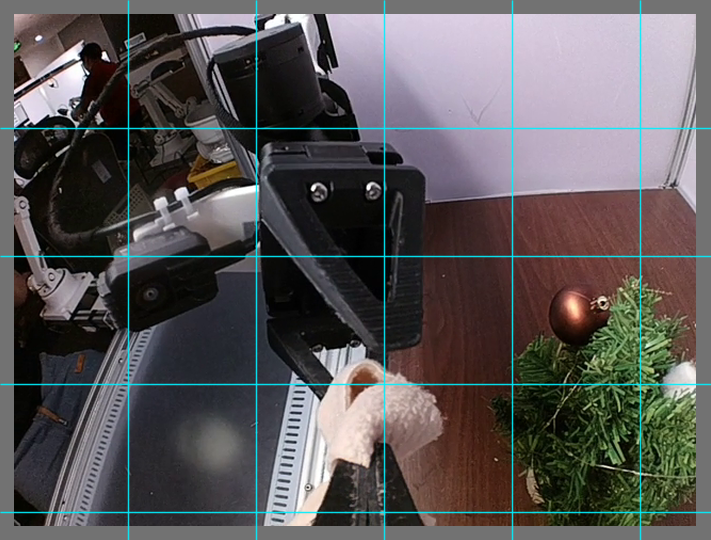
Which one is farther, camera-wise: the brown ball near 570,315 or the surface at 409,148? The surface at 409,148.
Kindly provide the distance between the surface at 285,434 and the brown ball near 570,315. 0.39 metres.
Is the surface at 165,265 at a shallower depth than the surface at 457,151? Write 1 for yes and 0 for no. 1
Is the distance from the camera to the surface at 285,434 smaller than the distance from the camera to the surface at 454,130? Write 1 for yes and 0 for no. 1
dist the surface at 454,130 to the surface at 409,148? 0.10 metres.
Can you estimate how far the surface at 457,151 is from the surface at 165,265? 0.68 metres.
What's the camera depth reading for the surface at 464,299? 0.55 metres.
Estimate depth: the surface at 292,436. 0.45 metres.
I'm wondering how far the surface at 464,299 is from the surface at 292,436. 0.33 metres.
